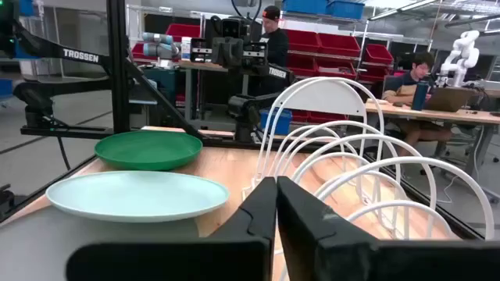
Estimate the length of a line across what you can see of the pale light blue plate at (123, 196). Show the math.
Actual size ~ 26.8 cm
Opposite edges: (47, 196), (228, 196)
Size in pixels = 228 - 47 = 181 px
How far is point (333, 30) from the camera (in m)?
3.494
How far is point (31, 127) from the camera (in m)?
0.704
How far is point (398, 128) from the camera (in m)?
2.572
